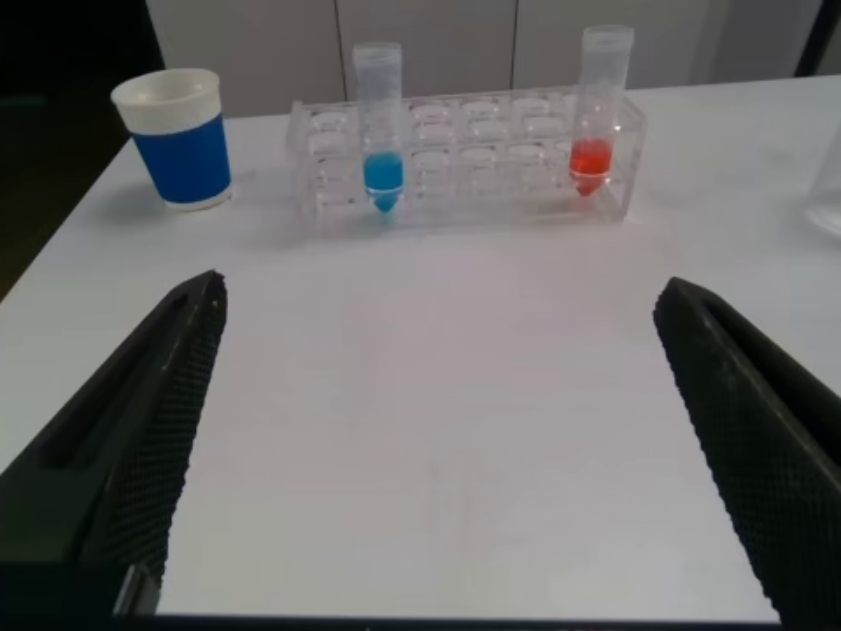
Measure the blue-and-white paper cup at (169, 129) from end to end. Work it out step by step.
Physical span ≈ 10.7 cm
Opposite edges: (162, 70), (179, 207)
Apparent span = √((179 − 162)² + (207 − 70)²) = 138 px
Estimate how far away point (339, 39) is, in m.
1.297
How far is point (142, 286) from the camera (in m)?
0.386
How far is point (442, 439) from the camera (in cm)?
27.4
